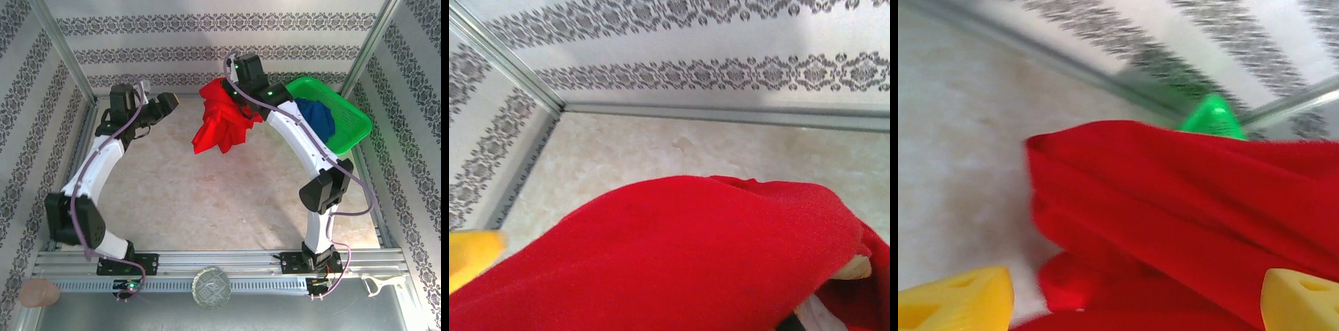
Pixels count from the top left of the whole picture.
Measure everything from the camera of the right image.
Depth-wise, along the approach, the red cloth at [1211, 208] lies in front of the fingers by 9.5 cm.
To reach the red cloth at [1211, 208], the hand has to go right.
